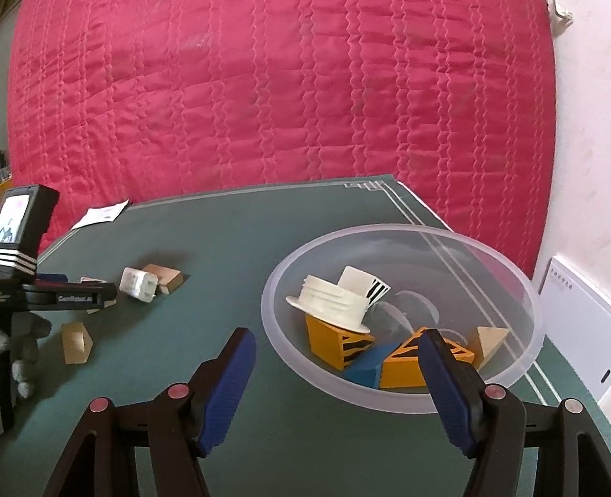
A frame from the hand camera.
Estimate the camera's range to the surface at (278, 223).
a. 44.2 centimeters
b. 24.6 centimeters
a
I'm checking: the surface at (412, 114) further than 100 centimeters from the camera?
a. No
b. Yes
a
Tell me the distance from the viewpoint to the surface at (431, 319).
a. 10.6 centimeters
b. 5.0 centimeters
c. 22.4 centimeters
c
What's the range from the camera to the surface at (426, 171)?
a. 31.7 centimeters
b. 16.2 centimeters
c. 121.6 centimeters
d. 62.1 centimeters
d
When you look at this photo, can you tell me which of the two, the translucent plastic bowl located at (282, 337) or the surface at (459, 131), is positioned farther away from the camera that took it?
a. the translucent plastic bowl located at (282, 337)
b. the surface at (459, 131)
b
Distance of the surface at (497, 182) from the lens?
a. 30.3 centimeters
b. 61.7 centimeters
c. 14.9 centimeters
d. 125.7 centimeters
b
